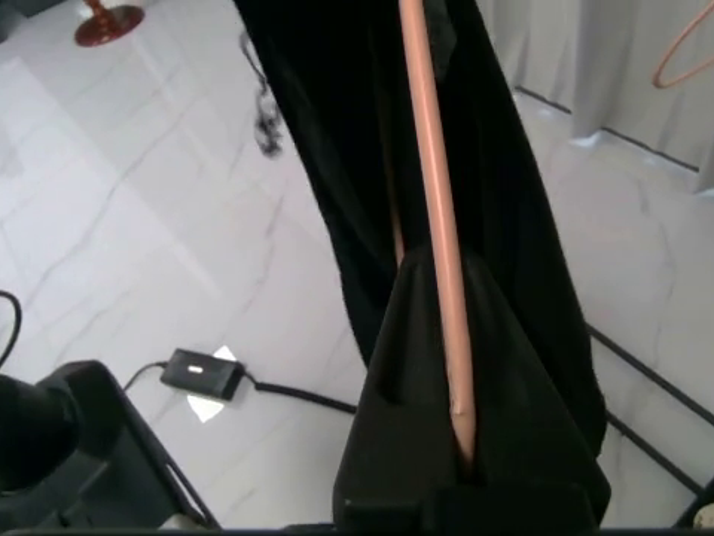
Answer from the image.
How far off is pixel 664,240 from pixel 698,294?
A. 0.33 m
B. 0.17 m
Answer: B
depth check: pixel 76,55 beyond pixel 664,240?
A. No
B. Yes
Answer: B
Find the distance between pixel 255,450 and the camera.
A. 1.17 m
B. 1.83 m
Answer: A
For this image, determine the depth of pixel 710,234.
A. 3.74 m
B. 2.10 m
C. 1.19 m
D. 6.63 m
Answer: C
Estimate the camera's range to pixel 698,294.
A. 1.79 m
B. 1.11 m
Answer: B
